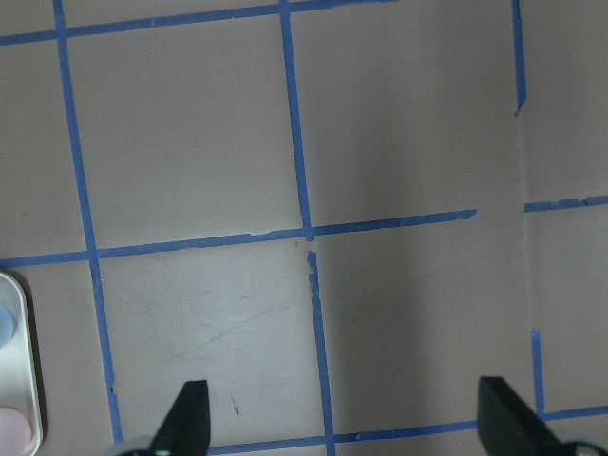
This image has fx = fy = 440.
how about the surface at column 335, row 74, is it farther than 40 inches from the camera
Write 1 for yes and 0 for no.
0
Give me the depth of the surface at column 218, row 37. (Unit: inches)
Roughly 18.4 inches.
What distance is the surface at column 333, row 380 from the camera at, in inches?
Around 19.6 inches.
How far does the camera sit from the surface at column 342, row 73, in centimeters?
It's 47.1 centimeters away.
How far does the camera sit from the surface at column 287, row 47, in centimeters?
46.9 centimeters from the camera.
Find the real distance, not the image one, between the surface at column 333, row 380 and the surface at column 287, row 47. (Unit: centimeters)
Around 37.0 centimeters, point to point.
